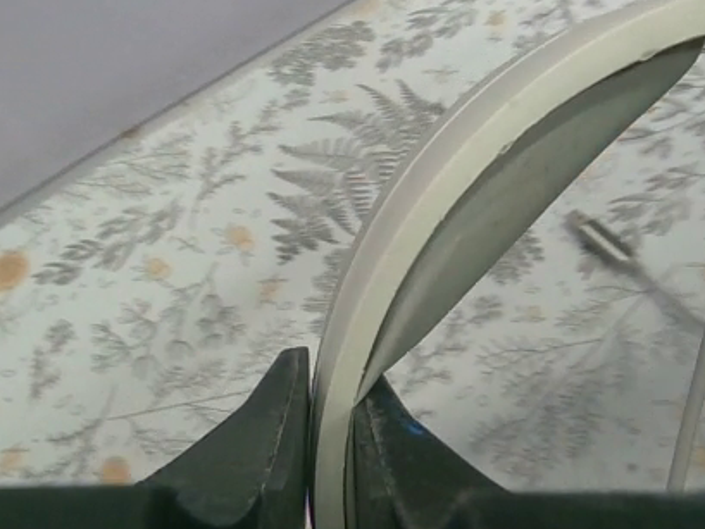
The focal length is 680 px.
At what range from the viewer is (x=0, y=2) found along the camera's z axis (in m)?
0.384

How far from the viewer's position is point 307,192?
453 mm

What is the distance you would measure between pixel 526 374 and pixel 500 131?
11.88 inches

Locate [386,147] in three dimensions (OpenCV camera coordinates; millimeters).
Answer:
(23, -79, 461)

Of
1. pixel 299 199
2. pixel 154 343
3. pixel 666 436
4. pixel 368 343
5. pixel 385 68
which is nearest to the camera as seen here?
pixel 368 343

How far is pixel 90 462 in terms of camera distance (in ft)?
1.295

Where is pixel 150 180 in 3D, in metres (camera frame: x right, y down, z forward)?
(-0.140, -0.059, 0.469)

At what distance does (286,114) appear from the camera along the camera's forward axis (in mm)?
480

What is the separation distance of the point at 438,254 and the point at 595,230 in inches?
12.97

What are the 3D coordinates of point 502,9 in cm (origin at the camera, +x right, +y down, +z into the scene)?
(10.9, -18.5, 49.8)

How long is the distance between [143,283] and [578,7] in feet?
1.183

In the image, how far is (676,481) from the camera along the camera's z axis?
35.4 cm

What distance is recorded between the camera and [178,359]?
41.5cm

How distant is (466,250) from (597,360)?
29.7 cm

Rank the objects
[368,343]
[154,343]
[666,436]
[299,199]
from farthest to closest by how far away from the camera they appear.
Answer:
[299,199] → [154,343] → [666,436] → [368,343]

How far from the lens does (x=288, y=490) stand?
3.34 inches

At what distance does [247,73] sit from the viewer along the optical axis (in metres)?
0.499

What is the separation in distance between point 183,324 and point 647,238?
0.292 meters

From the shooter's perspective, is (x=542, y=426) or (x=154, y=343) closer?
(x=542, y=426)

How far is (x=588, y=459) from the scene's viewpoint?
370 millimetres

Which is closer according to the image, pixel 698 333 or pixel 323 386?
pixel 323 386

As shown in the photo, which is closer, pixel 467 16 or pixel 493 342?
pixel 493 342

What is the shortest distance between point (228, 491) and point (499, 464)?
32.5 cm
